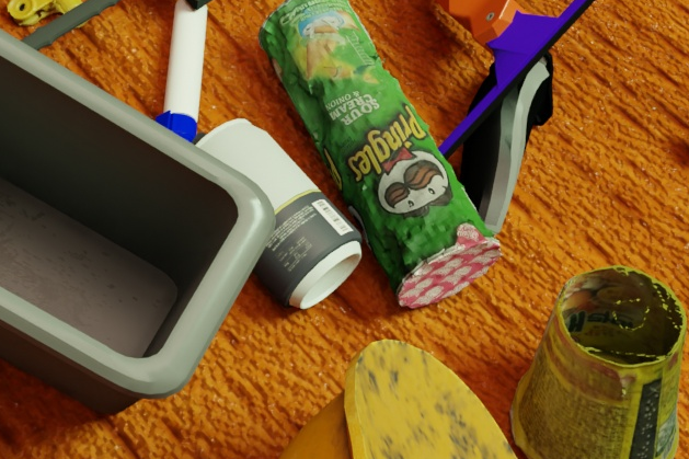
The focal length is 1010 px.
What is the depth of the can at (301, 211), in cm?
62.5
